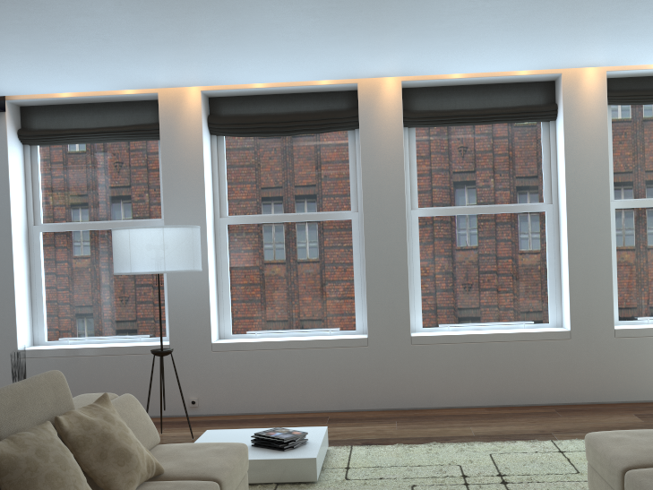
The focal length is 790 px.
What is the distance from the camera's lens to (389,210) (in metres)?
7.25

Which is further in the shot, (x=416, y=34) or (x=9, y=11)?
(x=416, y=34)

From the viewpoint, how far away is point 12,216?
755 cm

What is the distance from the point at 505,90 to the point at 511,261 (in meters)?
1.61

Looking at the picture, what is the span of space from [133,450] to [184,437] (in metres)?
2.85

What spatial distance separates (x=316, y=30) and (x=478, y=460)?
3.14 m

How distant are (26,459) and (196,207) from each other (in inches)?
178

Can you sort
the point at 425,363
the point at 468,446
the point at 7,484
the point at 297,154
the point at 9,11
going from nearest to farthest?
the point at 7,484 → the point at 9,11 → the point at 468,446 → the point at 425,363 → the point at 297,154

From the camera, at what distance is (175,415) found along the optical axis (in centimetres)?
739

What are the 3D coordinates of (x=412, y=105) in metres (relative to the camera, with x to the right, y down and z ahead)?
(0.81, -1.32, 7.53)

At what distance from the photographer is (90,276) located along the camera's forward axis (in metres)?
7.81

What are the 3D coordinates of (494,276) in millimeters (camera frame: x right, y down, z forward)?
(1603, 299, 7497)

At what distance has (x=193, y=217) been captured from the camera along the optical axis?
7394 millimetres

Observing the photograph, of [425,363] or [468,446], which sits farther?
[425,363]

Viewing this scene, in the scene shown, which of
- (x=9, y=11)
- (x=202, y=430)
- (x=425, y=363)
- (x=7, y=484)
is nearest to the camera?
(x=7, y=484)

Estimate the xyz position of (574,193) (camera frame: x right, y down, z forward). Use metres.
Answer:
(2.24, -0.46, 7.12)

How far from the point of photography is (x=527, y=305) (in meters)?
7.47

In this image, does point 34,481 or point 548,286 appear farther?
point 548,286

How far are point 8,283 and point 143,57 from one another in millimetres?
2759

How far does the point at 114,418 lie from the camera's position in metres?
3.87

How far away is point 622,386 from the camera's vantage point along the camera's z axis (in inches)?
278

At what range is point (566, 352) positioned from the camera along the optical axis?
7.11 metres

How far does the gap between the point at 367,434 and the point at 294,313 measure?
1.73 m
